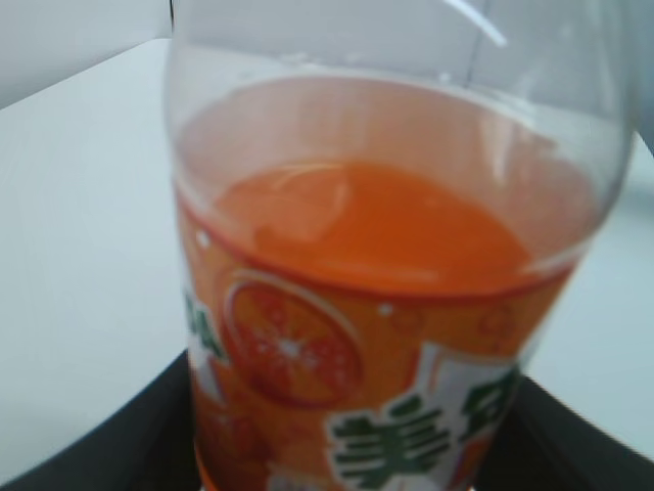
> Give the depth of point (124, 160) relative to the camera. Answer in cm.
39.3
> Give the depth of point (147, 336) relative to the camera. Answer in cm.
25.0
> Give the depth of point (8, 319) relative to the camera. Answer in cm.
25.1
